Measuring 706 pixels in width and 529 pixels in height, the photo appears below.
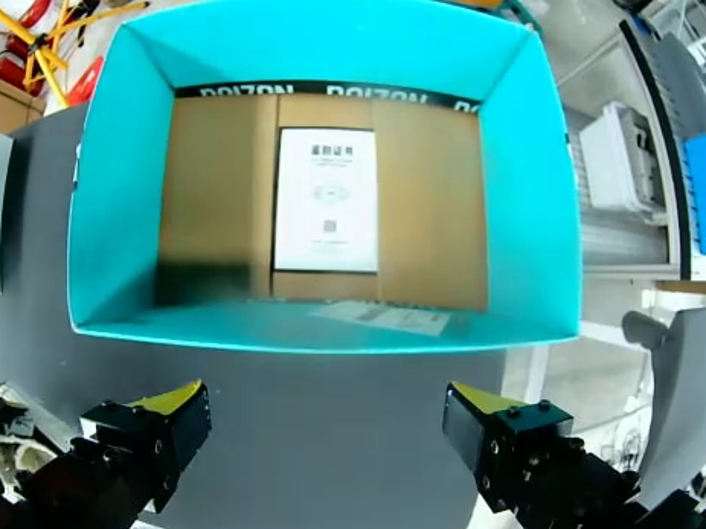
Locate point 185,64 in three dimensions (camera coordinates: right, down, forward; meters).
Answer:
(-0.179, -0.224, 0.270)

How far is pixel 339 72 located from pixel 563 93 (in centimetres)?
40.4

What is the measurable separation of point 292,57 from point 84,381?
1.628ft

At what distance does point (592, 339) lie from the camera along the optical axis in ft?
1.652

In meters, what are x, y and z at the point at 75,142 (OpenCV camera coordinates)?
(-0.409, -0.191, 0.322)

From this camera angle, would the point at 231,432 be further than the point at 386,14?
Yes

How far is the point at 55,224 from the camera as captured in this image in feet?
1.038

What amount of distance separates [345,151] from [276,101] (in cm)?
10.6

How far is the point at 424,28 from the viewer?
0.237 meters

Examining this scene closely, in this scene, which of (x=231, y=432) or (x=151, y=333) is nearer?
(x=151, y=333)

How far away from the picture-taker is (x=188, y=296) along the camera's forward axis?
12.90 inches

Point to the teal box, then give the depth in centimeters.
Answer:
[320, 328], 23.7 centimeters

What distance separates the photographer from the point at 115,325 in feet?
0.660

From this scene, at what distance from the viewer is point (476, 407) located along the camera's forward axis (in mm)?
90

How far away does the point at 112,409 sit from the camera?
63 mm

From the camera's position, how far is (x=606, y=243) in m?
0.471

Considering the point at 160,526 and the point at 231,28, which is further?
the point at 160,526

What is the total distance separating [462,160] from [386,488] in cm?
42.6
